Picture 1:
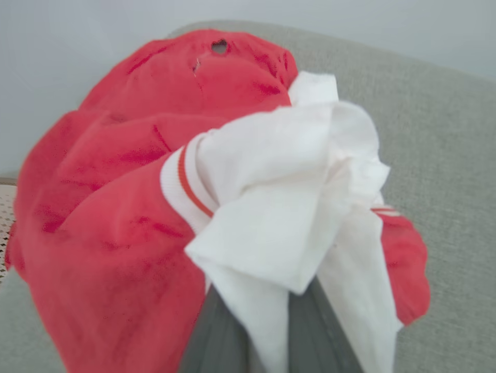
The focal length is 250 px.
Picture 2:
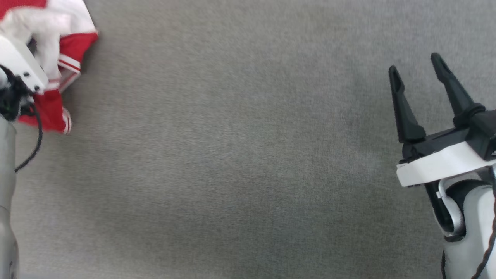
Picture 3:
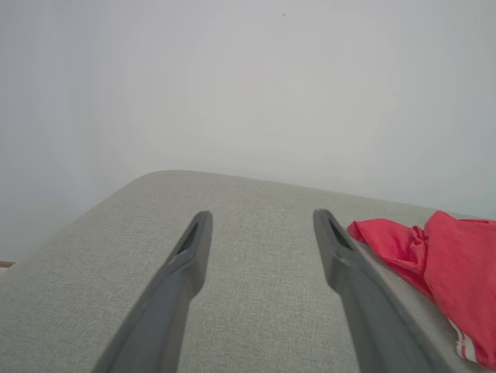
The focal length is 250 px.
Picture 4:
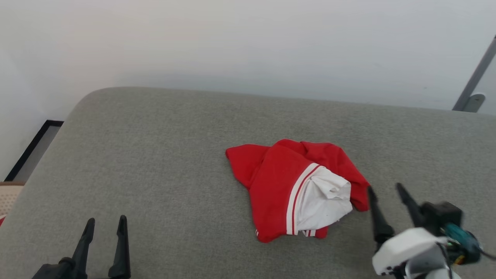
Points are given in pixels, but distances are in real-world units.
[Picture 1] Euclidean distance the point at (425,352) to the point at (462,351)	2.0 cm
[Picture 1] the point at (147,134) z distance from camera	16.6 cm
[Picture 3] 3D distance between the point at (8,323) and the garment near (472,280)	43.5 cm
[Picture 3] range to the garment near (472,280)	23.3 cm
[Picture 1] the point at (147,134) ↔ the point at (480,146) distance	23.0 cm
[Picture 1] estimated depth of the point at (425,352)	12.8 cm
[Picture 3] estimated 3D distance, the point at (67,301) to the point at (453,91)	78.2 cm
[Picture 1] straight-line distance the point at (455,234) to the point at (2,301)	28.5 cm
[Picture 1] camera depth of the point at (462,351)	12.5 cm
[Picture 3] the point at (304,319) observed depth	24.9 cm
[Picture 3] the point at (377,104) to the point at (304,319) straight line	52.0 cm
